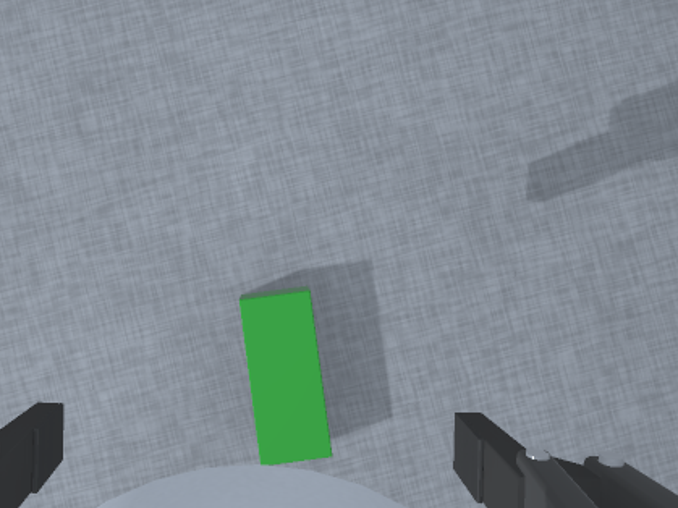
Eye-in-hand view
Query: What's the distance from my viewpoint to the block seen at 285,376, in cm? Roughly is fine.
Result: 26 cm or so.
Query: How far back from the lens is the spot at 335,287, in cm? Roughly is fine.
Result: Depth: 28 cm.
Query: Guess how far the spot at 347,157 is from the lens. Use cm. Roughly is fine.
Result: Approximately 28 cm.
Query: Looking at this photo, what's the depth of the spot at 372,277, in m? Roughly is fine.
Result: Around 0.28 m.
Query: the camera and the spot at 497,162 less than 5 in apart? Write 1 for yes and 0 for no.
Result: 0
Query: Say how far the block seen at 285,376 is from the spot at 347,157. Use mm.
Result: Approximately 97 mm.
